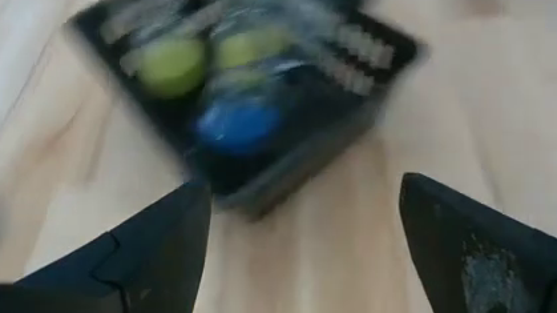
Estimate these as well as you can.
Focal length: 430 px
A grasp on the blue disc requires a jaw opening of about 2.5cm.
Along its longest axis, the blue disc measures 3.7cm.
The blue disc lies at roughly 19.4cm from the camera.
